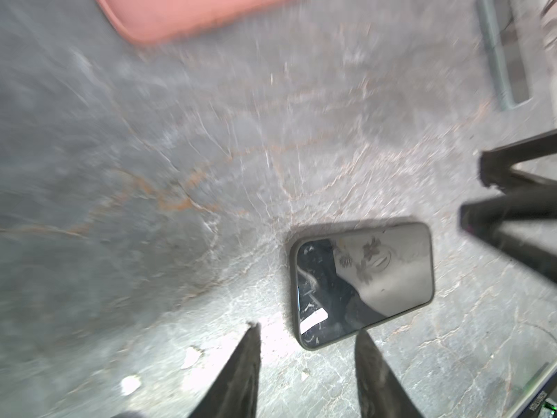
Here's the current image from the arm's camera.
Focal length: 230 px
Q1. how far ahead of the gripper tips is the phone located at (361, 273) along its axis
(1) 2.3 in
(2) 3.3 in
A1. (2) 3.3 in

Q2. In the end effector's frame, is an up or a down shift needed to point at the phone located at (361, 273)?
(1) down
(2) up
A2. (1) down

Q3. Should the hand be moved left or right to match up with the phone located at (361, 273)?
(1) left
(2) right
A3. (2) right

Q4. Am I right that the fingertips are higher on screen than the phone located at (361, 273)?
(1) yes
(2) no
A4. (2) no

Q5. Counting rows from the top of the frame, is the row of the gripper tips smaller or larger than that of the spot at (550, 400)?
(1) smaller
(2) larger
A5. (1) smaller

